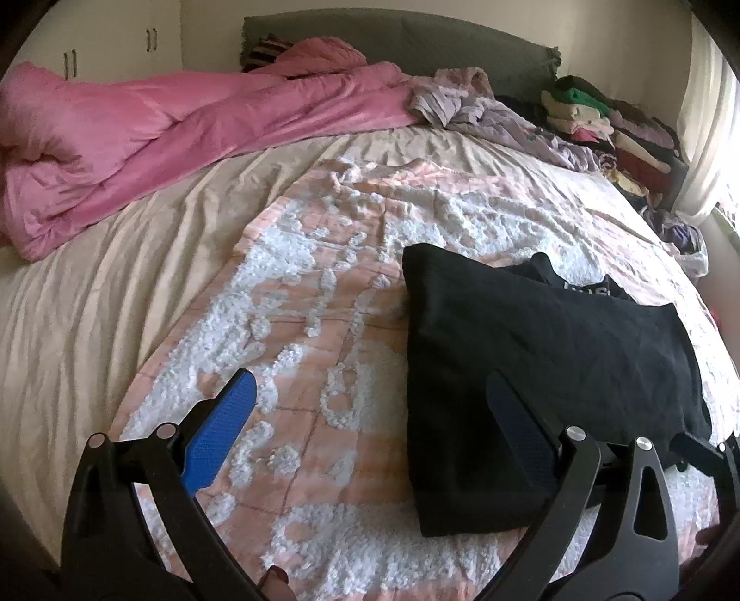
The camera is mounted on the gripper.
Find which of the spot at (208,288) and the spot at (593,409) lies farther from the camera.
(A) the spot at (208,288)
(B) the spot at (593,409)
Answer: (A) the spot at (208,288)
Find which of the spot at (194,107) and the spot at (134,380) lies farther from the camera.
(A) the spot at (194,107)
(B) the spot at (134,380)
Answer: (A) the spot at (194,107)
Find which of the spot at (420,519) and the spot at (244,229) lies farther from the camera.
(A) the spot at (420,519)
(B) the spot at (244,229)
Answer: (B) the spot at (244,229)
How far does the spot at (171,211) lie from the point of view of this shot?
(A) 244 mm
(B) 364 mm
Answer: (B) 364 mm
Next, the distance between the spot at (171,211) and the spot at (244,229).
(A) 356 mm
(B) 64 mm
(C) 114 mm
(D) 201 mm
Answer: (D) 201 mm
